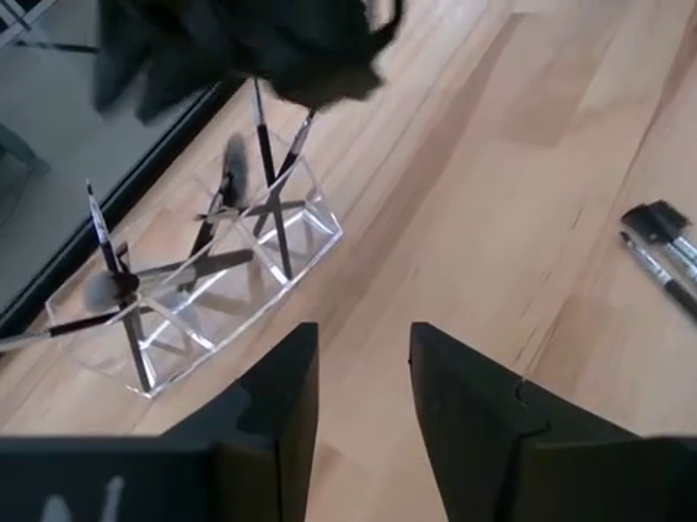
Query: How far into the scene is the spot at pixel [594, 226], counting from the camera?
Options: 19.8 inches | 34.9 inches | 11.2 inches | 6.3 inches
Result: 11.2 inches
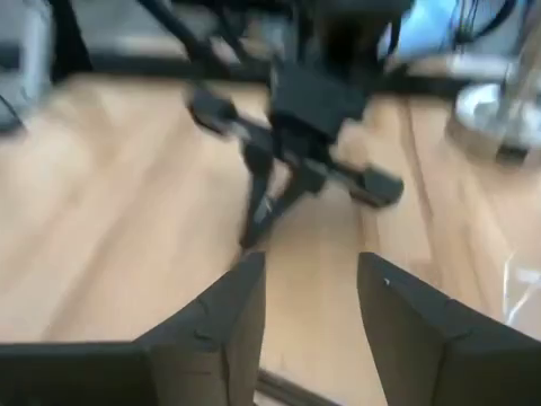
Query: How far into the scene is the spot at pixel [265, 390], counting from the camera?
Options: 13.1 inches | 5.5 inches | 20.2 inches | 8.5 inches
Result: 8.5 inches
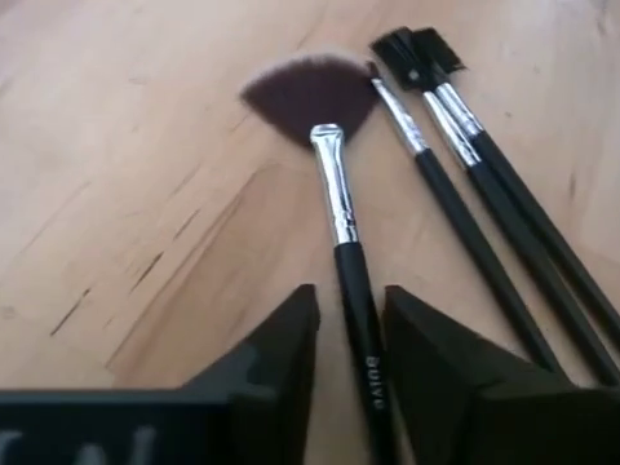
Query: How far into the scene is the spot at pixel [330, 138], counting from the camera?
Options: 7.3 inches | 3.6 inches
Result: 3.6 inches
